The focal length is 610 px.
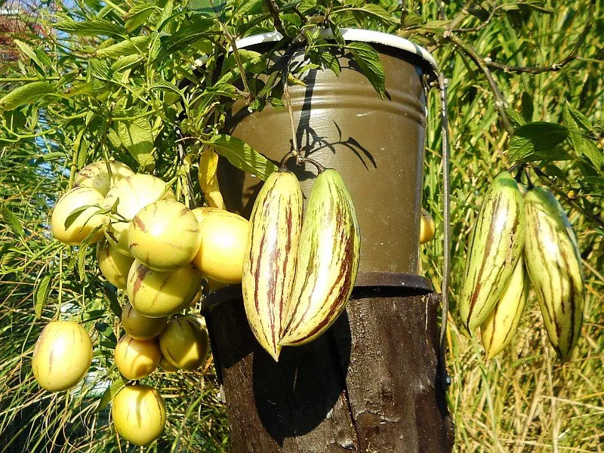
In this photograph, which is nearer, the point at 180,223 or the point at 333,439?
the point at 180,223

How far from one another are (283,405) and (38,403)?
189cm

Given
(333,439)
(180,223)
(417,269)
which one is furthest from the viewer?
(417,269)

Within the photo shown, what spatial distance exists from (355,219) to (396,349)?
227mm

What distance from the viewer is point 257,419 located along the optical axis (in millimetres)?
755

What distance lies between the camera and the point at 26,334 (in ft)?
7.03

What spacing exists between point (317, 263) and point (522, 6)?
578 mm

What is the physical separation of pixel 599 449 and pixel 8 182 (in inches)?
76.2

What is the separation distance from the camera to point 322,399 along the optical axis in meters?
0.72

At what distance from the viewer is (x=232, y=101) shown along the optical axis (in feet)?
2.57

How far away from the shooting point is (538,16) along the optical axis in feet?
5.83

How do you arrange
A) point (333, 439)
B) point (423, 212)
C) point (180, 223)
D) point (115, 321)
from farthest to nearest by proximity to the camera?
1. point (115, 321)
2. point (423, 212)
3. point (333, 439)
4. point (180, 223)

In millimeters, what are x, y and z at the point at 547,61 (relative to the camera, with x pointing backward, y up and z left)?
(-1794, 484, -721)

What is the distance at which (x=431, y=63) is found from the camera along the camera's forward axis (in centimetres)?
86

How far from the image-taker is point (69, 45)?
1882 millimetres

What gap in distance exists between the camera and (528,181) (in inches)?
23.7

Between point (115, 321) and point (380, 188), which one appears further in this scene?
point (115, 321)

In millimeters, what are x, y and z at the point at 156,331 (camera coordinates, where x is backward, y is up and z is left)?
(-768, -131, 183)

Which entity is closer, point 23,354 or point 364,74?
point 364,74

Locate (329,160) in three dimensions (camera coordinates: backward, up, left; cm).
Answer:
(-75, 8, -3)

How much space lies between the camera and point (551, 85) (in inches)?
69.1

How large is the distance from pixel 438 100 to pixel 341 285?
4.07 feet

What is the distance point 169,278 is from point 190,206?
0.41 ft
